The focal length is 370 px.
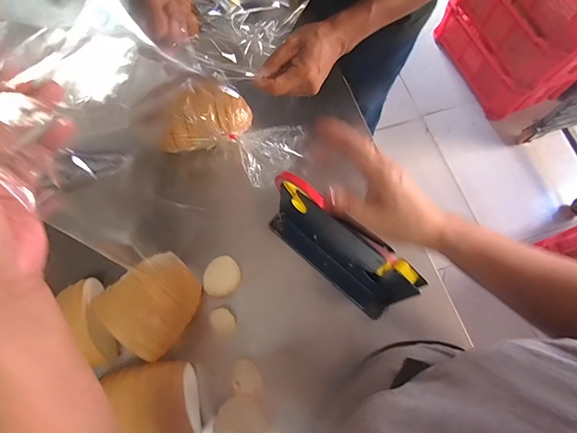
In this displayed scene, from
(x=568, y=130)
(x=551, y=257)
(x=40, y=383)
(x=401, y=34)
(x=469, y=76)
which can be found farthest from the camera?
(x=469, y=76)

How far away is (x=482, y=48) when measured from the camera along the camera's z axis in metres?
1.373

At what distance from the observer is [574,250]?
1.031m

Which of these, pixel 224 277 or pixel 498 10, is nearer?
pixel 224 277

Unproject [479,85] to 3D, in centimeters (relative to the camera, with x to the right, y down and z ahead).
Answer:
(74.2, -50.8, 144.0)

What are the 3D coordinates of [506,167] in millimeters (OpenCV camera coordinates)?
(821, -186, 1394)

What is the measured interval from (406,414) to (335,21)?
449 mm

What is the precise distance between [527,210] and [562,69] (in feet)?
1.591

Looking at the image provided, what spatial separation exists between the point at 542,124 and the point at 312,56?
4.078 ft

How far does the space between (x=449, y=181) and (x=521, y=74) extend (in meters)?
0.422

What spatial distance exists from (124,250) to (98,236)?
2.6 centimetres

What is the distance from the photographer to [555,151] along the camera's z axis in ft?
4.470

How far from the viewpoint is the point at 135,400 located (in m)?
0.422

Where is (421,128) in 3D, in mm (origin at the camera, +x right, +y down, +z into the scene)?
(518, -342, 1445)

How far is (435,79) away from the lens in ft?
4.930

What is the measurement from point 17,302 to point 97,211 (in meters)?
0.107

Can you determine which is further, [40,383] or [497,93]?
[497,93]

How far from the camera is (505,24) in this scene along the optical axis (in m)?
1.252

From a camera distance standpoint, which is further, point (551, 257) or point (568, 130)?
point (568, 130)

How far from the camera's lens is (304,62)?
1.546ft

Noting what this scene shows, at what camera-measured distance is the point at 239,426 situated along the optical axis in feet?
1.556

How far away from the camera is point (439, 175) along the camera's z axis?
138.0cm

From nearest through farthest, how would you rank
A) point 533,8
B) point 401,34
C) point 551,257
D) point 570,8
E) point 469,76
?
point 551,257 → point 401,34 → point 570,8 → point 533,8 → point 469,76
